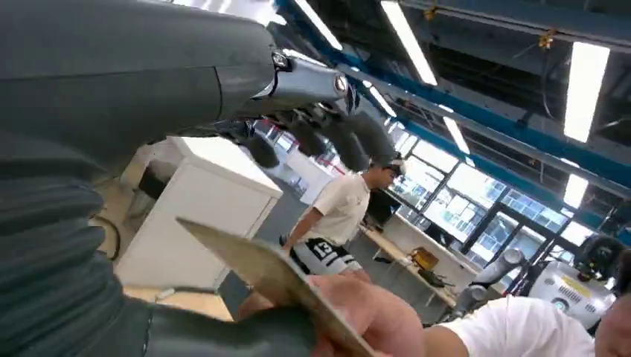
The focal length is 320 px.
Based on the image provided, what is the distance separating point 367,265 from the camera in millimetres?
2075

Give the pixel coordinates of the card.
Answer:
[260,265]
